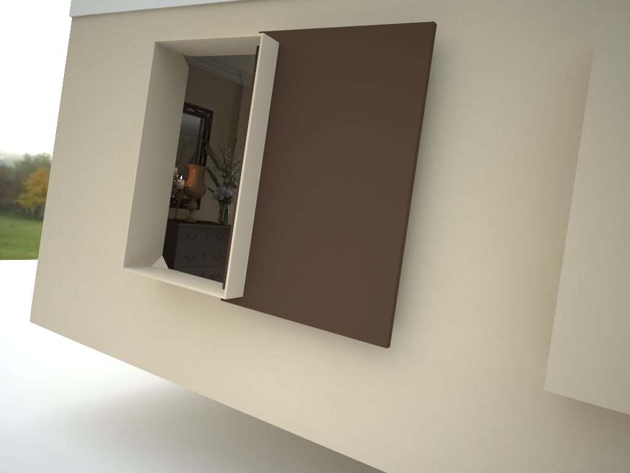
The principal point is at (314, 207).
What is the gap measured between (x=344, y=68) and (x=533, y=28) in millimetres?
856

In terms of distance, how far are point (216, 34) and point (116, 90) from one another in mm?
925

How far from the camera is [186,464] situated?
3.76m

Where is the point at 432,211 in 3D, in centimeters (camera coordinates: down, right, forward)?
(2, 54, 250)

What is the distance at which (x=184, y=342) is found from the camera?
3.26m

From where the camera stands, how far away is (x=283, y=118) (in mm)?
2827

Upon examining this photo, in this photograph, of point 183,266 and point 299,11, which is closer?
point 299,11

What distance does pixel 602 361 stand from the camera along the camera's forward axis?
186 centimetres

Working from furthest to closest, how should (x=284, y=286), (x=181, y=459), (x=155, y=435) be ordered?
(x=155, y=435) > (x=181, y=459) > (x=284, y=286)

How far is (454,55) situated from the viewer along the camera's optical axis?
250cm

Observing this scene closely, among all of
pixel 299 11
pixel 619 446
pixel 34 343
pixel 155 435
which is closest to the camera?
pixel 619 446

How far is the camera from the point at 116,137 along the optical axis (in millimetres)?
3715

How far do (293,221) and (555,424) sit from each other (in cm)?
145

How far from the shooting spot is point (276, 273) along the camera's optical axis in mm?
2782

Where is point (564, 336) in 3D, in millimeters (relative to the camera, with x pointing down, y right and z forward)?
(457, 883, 1929)

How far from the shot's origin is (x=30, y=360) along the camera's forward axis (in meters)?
5.30

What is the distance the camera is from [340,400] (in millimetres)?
2685

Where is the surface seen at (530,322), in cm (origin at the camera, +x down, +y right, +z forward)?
(48, 89, 225)

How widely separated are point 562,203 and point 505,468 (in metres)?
1.12

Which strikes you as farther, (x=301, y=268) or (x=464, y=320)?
(x=301, y=268)

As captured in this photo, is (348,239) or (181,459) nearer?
(348,239)

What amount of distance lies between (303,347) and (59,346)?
4109 mm

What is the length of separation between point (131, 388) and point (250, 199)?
9.96 feet
